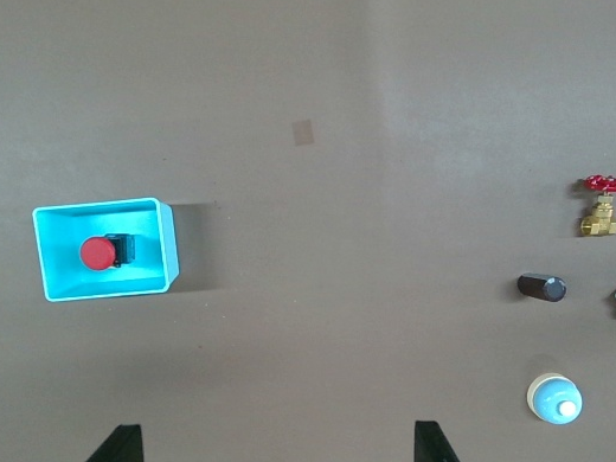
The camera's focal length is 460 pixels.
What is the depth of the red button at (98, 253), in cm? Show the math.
Physical size ≈ 3.8 cm
Edges: (81, 253), (115, 253)
Size in pixels = 115 - 81 = 34 px
Depth = focal length · physical size / size in pixels = 460 · 3.8 / 34 = 51.4 cm
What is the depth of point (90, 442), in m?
0.62
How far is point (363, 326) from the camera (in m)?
0.60
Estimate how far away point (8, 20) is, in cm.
55.4
